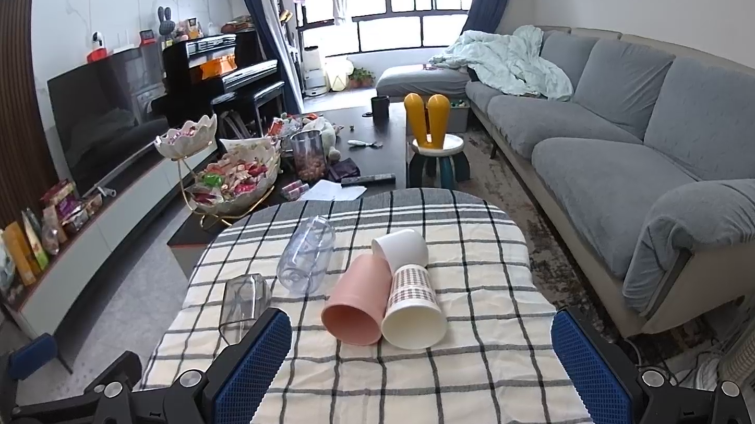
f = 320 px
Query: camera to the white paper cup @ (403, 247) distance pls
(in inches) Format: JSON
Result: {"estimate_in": 16.9}
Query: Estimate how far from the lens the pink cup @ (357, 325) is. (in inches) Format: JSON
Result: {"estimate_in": 14.5}
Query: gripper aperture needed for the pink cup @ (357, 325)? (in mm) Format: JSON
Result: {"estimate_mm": 64}
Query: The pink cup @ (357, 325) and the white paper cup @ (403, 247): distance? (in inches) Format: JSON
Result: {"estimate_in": 4.8}
